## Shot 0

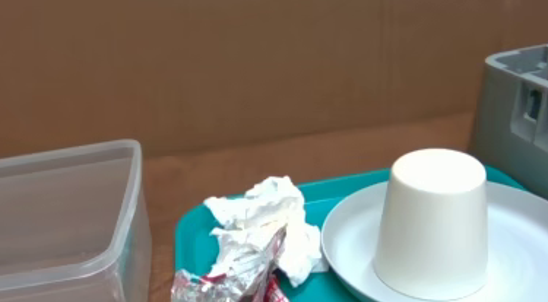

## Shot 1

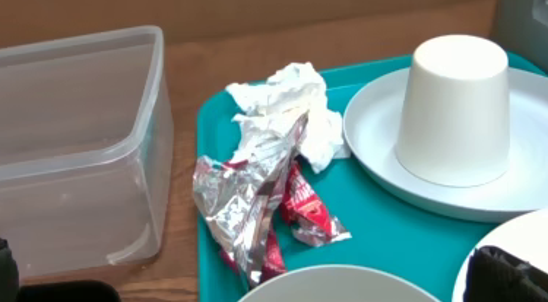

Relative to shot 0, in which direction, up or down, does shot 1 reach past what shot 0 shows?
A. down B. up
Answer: A.
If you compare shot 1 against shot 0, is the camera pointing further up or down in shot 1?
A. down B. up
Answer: A.
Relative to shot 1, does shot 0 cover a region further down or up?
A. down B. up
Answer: B.
